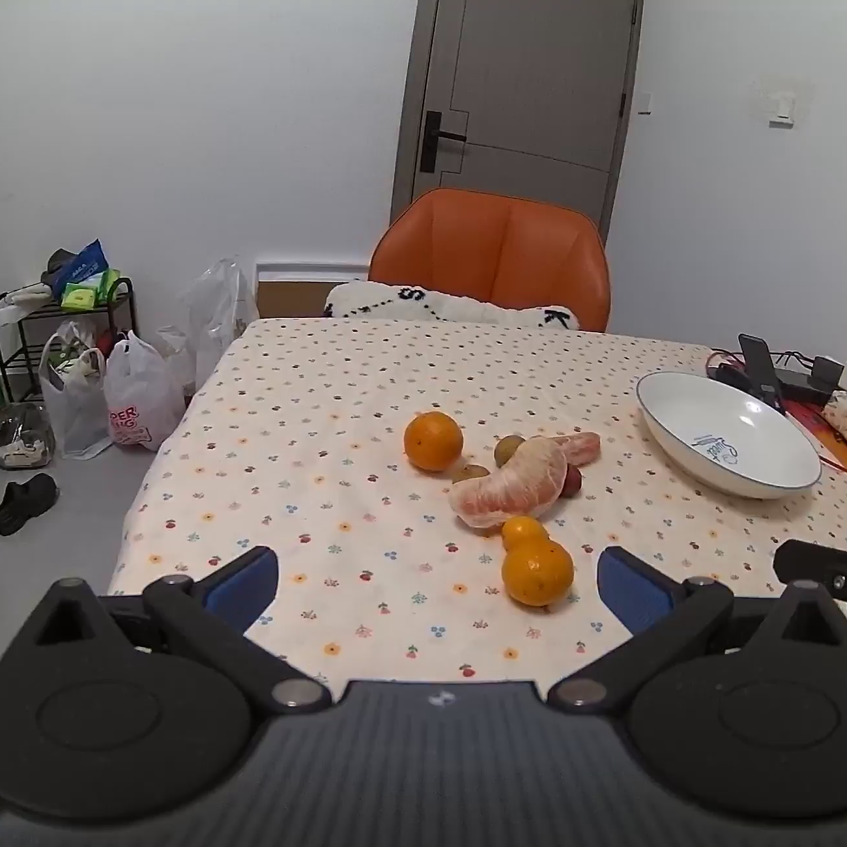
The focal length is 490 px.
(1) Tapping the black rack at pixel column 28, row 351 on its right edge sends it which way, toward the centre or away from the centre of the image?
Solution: away from the centre
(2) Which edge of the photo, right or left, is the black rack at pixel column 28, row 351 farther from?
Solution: right
